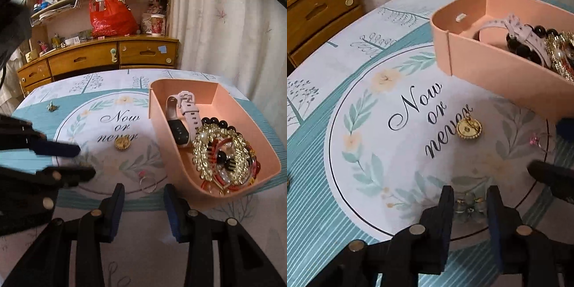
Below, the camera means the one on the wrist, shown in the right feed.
The flower brooch at (469, 205) is at a depth of 12.4cm.
A straight line from the pink tray at (519, 81) to the gold pendant at (468, 127) would be 5.2cm long.
Seen from the camera, the gold pendant at (468, 127) lies at a depth of 15.0cm.
The scene depth at the pink tray at (519, 81) is 13.2cm.
The camera's distance to pixel (386, 33) comes out to 24.1cm.
In this photo, of pixel (438, 56) and pixel (432, 12), the one closer to the camera is pixel (438, 56).
Measured from the camera, pixel (477, 274) is 10.5cm away.
Seen from the camera, of pixel (367, 228) and pixel (499, 217) the further one is pixel (367, 228).
